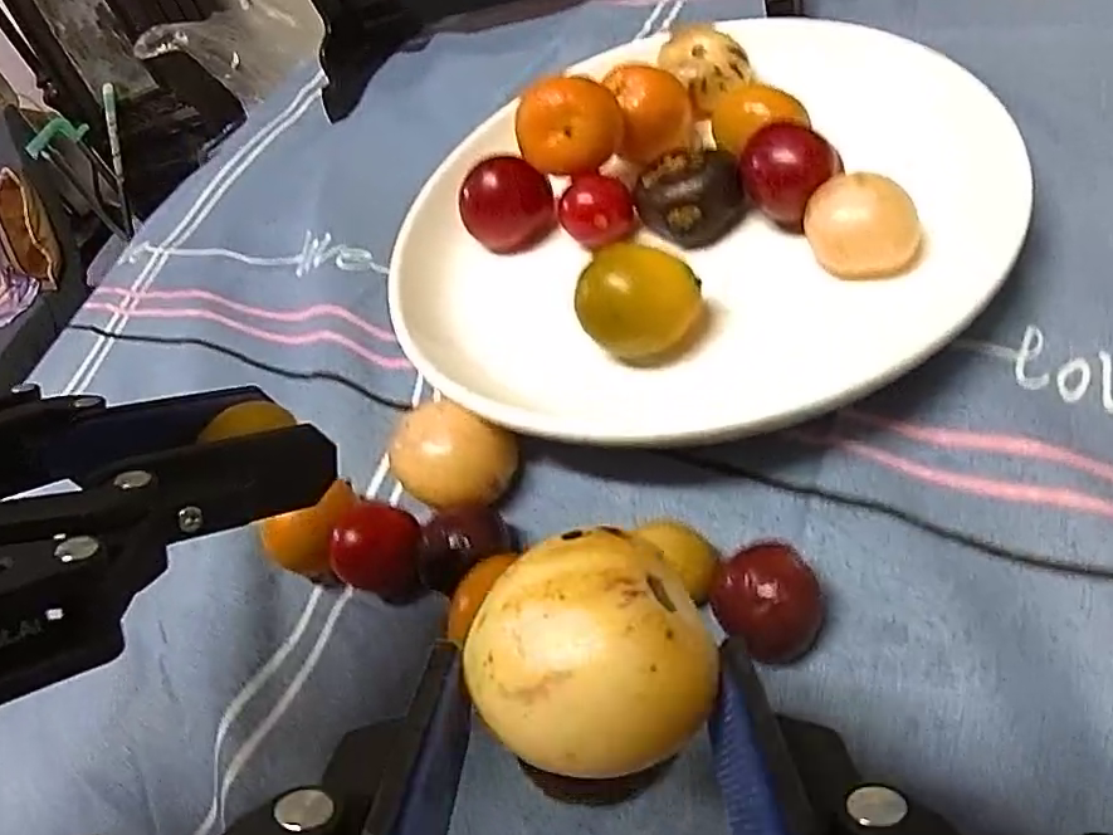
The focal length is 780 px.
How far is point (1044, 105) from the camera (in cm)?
27.3
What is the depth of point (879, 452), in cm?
22.3
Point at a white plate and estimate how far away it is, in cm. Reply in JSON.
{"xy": [795, 340], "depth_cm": 25.2}
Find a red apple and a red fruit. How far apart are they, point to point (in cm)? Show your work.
Red apple: at (789, 159), depth: about 25.7 cm
Red fruit: at (502, 199), depth: about 30.8 cm
Offset in the image plane: about 10.8 cm
Depth offset = 30.8 - 25.7 = 5.1 cm
Straight-line distance = sqrt(offset in the image plane^2 + depth offset^2) = sqrt(10.8^2 + 5.1^2) = 11.9 cm
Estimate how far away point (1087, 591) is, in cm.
17.6
